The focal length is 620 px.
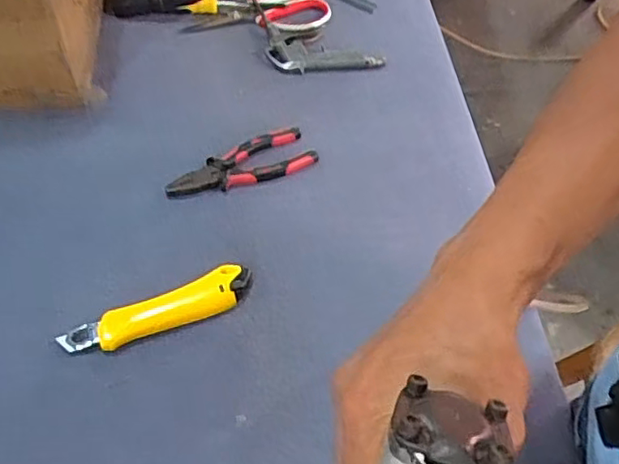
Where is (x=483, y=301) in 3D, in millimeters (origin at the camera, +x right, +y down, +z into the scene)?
(78, 31, 280)

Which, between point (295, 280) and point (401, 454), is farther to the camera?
point (295, 280)

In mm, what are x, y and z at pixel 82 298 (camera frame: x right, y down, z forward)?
(-198, 58, 532)

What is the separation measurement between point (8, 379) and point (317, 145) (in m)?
0.37

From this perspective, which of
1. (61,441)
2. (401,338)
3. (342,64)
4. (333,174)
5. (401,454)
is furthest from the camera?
(342,64)

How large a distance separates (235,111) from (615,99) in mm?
440

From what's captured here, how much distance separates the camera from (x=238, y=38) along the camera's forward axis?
2.436 feet

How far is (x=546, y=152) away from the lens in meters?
0.31

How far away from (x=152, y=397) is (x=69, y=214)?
0.20m

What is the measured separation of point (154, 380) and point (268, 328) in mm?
105

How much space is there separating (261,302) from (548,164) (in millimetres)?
307

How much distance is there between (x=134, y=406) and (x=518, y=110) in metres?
1.62

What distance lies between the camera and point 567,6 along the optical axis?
206.9cm

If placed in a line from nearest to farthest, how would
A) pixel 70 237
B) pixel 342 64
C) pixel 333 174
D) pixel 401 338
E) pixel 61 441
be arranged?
pixel 401 338 < pixel 61 441 < pixel 70 237 < pixel 333 174 < pixel 342 64

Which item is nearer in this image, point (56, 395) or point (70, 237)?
point (56, 395)

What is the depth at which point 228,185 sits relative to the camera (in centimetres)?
61.3

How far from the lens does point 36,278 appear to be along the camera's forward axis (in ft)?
1.76

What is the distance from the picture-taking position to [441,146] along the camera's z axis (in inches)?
27.18

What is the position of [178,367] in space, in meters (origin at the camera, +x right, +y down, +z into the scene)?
(-0.107, 0.111, 0.504)

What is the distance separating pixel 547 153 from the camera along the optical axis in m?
0.31

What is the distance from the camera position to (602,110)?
312mm

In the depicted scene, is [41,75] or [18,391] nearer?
[18,391]

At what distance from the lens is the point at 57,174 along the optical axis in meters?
0.61
